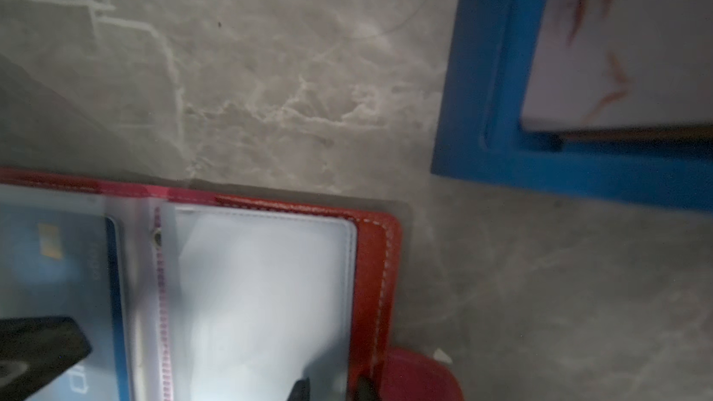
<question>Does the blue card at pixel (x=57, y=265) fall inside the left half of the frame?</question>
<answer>Yes</answer>
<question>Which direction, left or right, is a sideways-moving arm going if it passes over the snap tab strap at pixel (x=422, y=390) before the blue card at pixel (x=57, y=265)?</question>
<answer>Left</answer>
